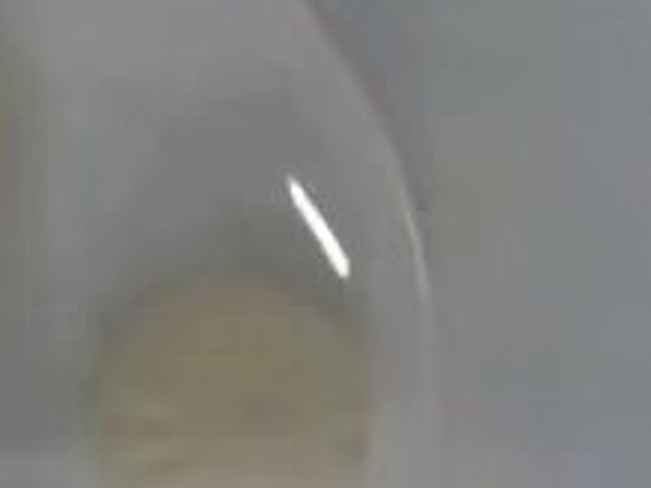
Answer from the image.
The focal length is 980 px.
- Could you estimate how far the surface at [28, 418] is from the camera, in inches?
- 10.3 inches
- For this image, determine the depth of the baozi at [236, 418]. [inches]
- 11.6 inches
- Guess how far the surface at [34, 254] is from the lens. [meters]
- 0.263 meters
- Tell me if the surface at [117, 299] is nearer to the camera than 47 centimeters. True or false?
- true
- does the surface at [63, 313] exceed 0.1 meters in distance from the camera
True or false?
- true
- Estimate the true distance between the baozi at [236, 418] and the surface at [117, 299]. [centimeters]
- 5.2 centimeters
